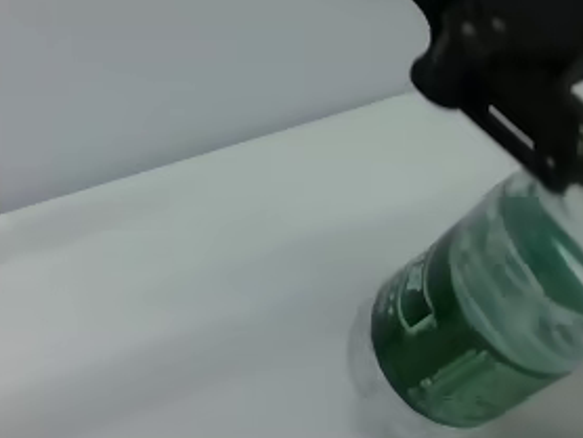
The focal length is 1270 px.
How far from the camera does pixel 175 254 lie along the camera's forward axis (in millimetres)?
714

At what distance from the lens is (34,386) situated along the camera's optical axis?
58.0 cm

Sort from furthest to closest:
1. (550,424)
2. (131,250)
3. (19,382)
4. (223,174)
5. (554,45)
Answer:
(223,174), (131,250), (19,382), (550,424), (554,45)

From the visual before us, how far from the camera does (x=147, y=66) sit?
898 mm

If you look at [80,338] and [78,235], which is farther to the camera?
[78,235]

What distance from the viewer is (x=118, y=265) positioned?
0.719 metres

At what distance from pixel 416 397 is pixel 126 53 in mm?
517

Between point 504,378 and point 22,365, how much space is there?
11.08 inches

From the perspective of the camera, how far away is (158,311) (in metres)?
0.637

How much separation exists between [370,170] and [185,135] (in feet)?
0.597

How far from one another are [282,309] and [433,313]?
19.9cm

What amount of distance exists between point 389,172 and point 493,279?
397mm

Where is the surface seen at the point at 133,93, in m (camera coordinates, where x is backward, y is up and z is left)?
(-0.899, 0.089, 0.111)

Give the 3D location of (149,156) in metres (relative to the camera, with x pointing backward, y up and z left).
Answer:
(-0.915, 0.045, 0.101)

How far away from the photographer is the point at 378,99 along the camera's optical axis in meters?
0.964

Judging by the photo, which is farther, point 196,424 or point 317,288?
point 317,288

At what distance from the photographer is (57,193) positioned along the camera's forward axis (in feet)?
2.955

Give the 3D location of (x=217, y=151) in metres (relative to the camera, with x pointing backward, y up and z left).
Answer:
(-0.916, 0.048, 0.053)

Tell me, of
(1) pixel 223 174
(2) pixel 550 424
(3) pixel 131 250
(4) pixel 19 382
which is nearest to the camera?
(2) pixel 550 424

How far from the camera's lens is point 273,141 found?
0.910 metres

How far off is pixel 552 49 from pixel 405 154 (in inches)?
18.66

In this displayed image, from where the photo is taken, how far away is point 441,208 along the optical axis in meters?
0.692

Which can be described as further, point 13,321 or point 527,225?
point 13,321
